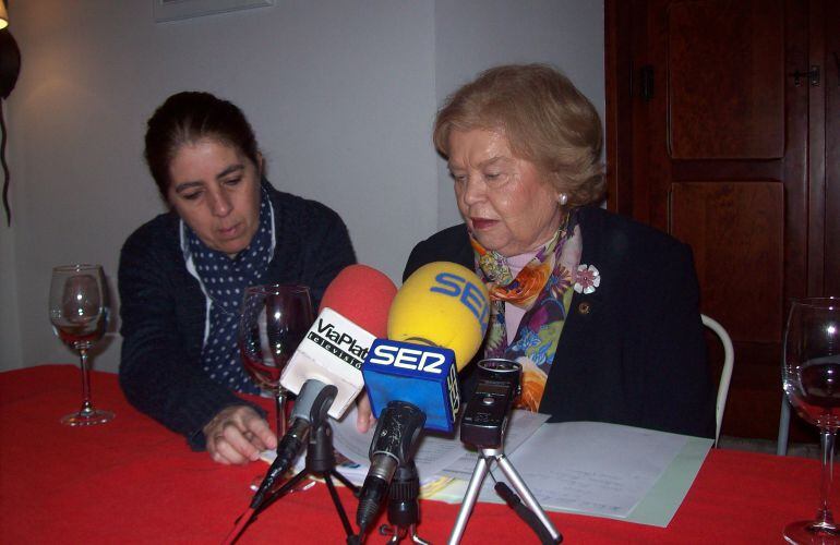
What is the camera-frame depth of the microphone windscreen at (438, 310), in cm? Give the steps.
Edges: (397, 290), (486, 332)
Actual size across the view ≈ 11.6 cm
Size in the image = sqrt((486 - 397)^2 + (332 - 290)^2) = 98 px
Focal length ≈ 720 px
Depth = focal length * actual size / size in the image = 720 * 11.6 / 98 = 85.2 cm
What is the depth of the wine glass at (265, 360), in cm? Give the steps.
Edges: (306, 287), (277, 436)
Actual size across the view ≈ 21.8 cm
Size in the image = sqrt((306 - 277)^2 + (436 - 287)^2) = 152 px
Depth = focal length * actual size / size in the image = 720 * 21.8 / 152 = 103.3 cm
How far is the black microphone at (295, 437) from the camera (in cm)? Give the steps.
Edges: (313, 378), (256, 509)
Actual size across the view ≈ 15.4 cm
Size in the image = sqrt((313 - 256)^2 + (509 - 378)^2) = 143 px
Depth = focal length * actual size / size in the image = 720 * 15.4 / 143 = 77.5 cm
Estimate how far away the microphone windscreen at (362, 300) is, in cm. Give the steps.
Edges: (320, 301), (387, 331)
Actual size across the view ≈ 9.7 cm
Size in the image = sqrt((387 - 320)^2 + (331 - 301)^2) = 73 px
Depth = focal length * actual size / size in the image = 720 * 9.7 / 73 = 95.7 cm
